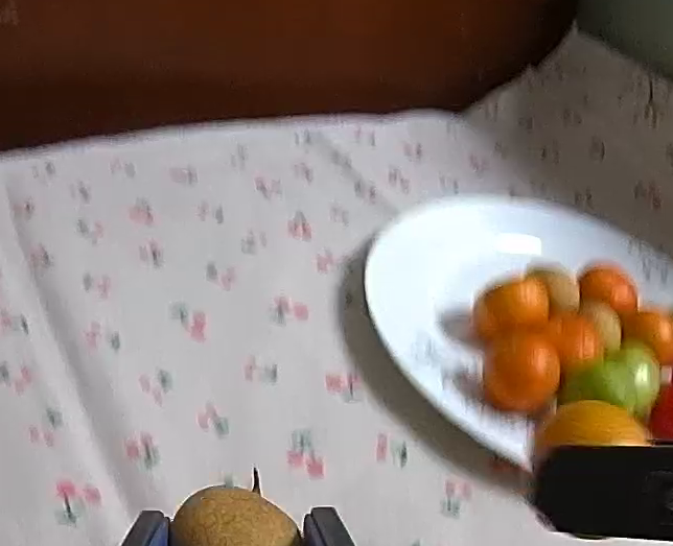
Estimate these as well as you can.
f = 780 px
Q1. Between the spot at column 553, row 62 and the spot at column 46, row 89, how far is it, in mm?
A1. about 338 mm

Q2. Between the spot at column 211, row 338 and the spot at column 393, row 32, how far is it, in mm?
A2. about 275 mm

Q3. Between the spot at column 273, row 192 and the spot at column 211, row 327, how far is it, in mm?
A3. about 115 mm

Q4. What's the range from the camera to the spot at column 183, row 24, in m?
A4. about 0.437 m

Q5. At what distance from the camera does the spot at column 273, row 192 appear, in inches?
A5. about 15.9 in

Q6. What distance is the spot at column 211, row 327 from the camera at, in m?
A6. about 0.311 m

